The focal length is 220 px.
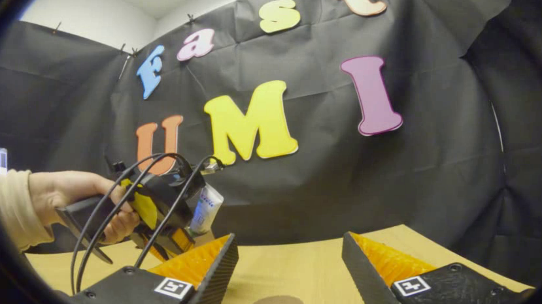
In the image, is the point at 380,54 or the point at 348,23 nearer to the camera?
the point at 380,54

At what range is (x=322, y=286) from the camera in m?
0.354

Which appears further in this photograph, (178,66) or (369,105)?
(178,66)

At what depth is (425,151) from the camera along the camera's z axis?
0.535 m

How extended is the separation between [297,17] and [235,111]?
0.587m

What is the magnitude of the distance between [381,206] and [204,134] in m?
0.758

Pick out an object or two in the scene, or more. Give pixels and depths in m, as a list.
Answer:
- desk (328, 293): 0.317 m

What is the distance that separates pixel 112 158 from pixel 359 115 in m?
1.335

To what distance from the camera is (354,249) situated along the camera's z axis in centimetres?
12.2

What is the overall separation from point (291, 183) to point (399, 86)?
1.711 feet

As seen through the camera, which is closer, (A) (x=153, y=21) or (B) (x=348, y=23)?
(B) (x=348, y=23)

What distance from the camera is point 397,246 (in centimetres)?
43.3

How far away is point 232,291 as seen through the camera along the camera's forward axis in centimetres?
37.8

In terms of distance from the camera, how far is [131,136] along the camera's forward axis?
1.030 meters

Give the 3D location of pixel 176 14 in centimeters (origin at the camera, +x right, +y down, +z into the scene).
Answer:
(-125.8, -191.5, 187.7)

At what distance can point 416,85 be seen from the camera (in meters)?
0.539

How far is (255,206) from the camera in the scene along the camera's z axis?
72.8 centimetres

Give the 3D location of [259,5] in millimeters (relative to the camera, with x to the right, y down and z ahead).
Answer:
(-89, -902, 879)
